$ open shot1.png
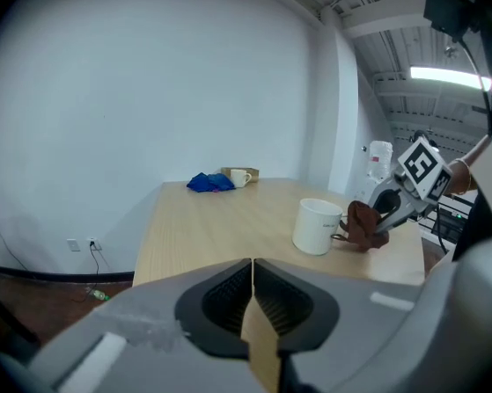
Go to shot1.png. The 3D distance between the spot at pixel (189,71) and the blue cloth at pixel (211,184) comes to 68.7 cm.
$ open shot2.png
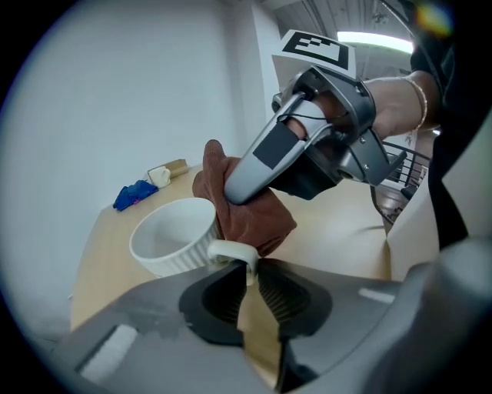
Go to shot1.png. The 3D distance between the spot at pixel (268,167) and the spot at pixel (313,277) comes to 103.5 cm.
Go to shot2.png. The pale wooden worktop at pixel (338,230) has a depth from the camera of 17.9 cm.
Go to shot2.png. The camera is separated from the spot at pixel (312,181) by 11.5 cm.
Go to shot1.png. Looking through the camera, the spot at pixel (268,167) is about 105.6 cm away.
